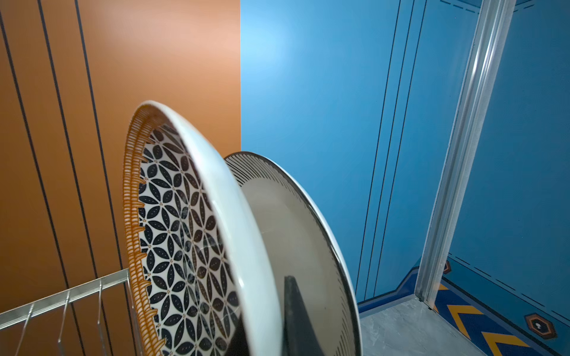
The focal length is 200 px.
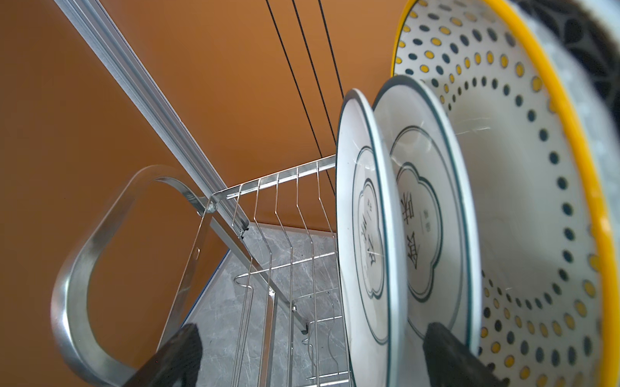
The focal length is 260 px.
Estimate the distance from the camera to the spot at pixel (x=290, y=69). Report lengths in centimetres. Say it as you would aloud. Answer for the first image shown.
Thirty-six centimetres.

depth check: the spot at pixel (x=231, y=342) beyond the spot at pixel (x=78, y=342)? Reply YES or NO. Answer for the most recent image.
YES.

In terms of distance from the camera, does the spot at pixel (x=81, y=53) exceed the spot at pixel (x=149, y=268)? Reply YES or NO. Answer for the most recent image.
NO.

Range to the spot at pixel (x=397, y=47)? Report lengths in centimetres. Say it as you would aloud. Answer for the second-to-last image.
Forty-three centimetres.

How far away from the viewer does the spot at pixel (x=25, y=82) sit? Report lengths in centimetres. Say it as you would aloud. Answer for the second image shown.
Forty centimetres.

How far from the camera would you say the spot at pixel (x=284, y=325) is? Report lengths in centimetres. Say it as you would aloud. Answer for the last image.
Fifty-three centimetres.

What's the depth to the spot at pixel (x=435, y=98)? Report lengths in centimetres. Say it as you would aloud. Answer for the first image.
Fifty centimetres.

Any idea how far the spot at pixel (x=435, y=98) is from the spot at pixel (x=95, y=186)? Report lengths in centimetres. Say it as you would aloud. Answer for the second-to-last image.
Seventy-two centimetres.

